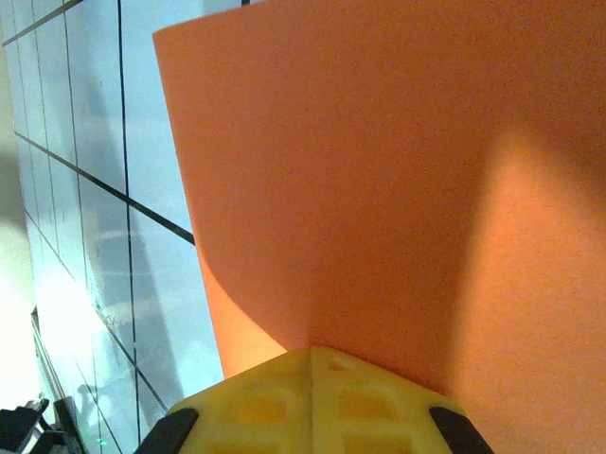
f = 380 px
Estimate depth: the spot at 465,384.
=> Looks like 6.5 centimetres.
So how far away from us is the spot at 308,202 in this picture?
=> I'd say 7.9 centimetres.
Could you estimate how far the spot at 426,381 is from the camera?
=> 7.2 centimetres from the camera.
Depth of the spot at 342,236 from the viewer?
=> Roughly 7.5 centimetres from the viewpoint.
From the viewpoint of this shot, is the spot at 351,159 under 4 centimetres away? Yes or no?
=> no
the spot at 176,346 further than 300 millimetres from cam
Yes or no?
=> no
